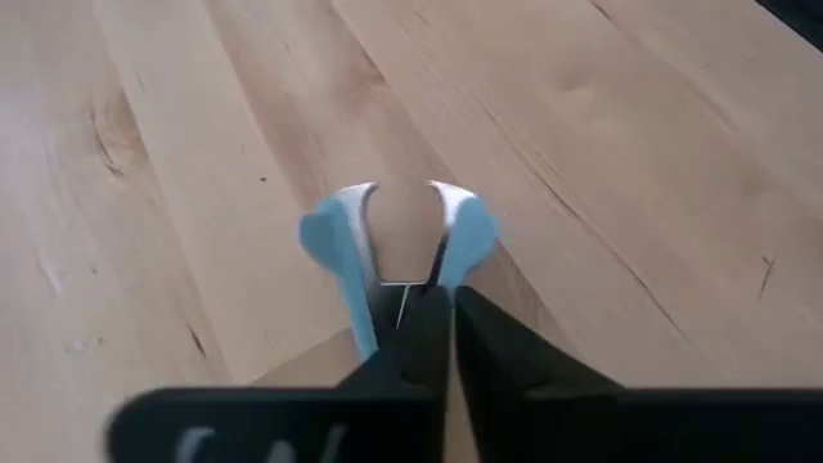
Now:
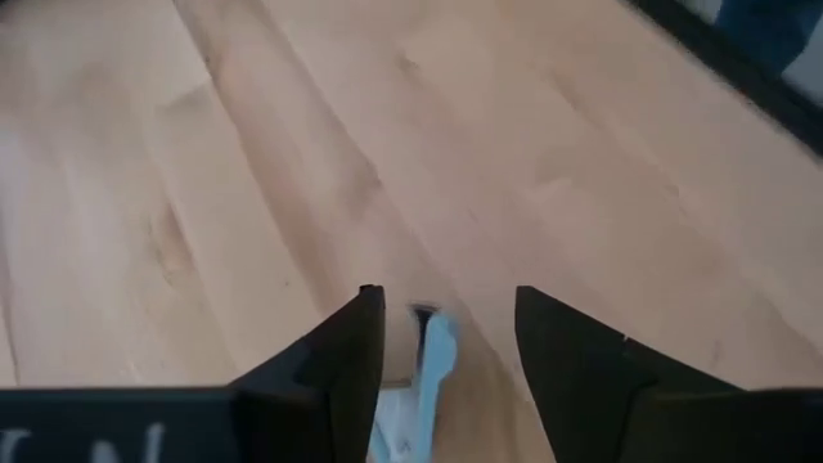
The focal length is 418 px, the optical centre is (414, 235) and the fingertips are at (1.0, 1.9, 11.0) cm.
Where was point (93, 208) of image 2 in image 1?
[17, 90]
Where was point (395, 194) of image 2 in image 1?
[401, 92]
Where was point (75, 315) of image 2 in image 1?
out of view
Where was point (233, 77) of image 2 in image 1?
out of view
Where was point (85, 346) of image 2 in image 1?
out of view
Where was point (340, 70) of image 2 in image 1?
out of view
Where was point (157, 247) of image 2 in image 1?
[99, 137]
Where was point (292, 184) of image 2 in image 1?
[277, 78]
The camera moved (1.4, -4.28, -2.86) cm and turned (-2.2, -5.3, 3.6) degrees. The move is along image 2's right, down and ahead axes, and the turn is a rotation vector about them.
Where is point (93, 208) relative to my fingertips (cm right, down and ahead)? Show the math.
In image 1: (17, 90)
Lens distortion: small
Without the rotation = (17, 90) rotated by (2.2, 5.3, -3.6) degrees = (73, 107)
Disparity in y = 107 − 208 = -101 px
Pixels from centre = 107 − 235 = -128 px
Depth = (focal length × move down − pixels from centre × move ahead) ÷ disparity = (418 × (-4.28) − (-128) × (-2.86)) ÷ (-101) = (-1789.04 − 366.08) ÷ (-101) = -2155.12 ÷ (-101) = 21.3 cm
Right of the camera ≈ -16.6 cm
Down from the camera ≈ -1.4 cm
Offset = (right, down, depth) − fingertips = (-16.6, -1.4, 21.3) − (1.0, 1.9, 11.0) = (-17.6, -3.3, 10.3) cm
Between the fingers? no
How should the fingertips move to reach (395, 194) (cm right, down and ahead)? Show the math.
In image 1: (401, 92)
Lens distortion: small
Without the rotation = (401, 92) rotated by (2.2, 5.3, -3.6) degrees = (430, 74)
Disparity in y = 74 − 194 = -120 px
Pixels from centre = 74 − 235 = -161 px
Depth = (focal length × move down − pixels from centre × move ahead) ÷ disparity = (418 × (-4.28) − (-161) × (-2.86)) ÷ (-120) = (-1789.04 − 460.46) ÷ (-120) = -2249.5 ÷ (-120) = 18.7 cm
Right of the camera = (x − centre x) × depth ÷ focal length = (395 − 414) × 18.7 ÷ 418 = -0.8 cm
Down from the camera = (y − centre y) × depth ÷ focal length = (194 − 235) × 18.7 ÷ 418 = -1.8 cm
Offset = (right, down, depth) − fingertips = (-0.8, -1.8, 18.7) − (1.0, 1.9, 11.0) = (-1.8, -3.7, 7.7) cm
Between the fingers? no
